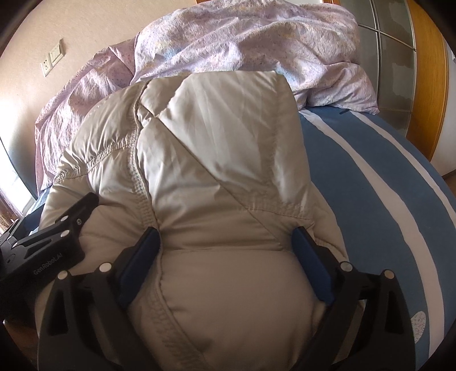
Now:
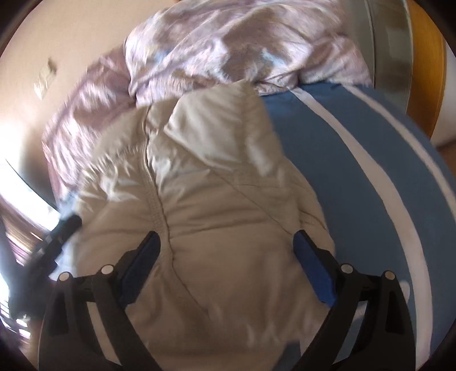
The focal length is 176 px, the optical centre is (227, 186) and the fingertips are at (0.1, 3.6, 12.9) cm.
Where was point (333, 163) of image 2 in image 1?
[346, 185]
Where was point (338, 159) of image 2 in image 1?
[351, 181]
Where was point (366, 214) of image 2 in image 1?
[384, 240]
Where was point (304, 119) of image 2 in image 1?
[313, 138]
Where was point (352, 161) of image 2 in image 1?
[365, 183]
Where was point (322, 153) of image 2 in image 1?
[334, 174]
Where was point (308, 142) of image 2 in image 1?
[318, 161]
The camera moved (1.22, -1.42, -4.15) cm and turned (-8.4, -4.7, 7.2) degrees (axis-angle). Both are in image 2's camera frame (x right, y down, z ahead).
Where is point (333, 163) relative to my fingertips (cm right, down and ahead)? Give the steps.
Match in image 1: (346, 185)
Lens distortion: too large to triangulate
Estimated depth ~ 19.7 cm
Right of the camera ~ 13.8 cm
Down from the camera ~ -2.9 cm
From the fingertips = (right, down, depth) - fingertips = (13.8, -2.9, 19.7) - (0.1, 3.6, 12.9) = (13.7, -6.5, 6.8) cm
Between the fingers? no
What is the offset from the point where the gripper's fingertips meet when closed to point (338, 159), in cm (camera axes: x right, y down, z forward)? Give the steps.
Match in image 1: (351, 181)
Lens distortion: too large to triangulate
Estimated depth ~ 19.7 cm
Right of the camera ~ 14.7 cm
Down from the camera ~ -3.5 cm
From the fingertips = (right, down, depth) - fingertips = (14.7, -3.5, 19.7) - (0.1, 3.6, 12.9) = (14.6, -7.1, 6.8) cm
Between the fingers? no
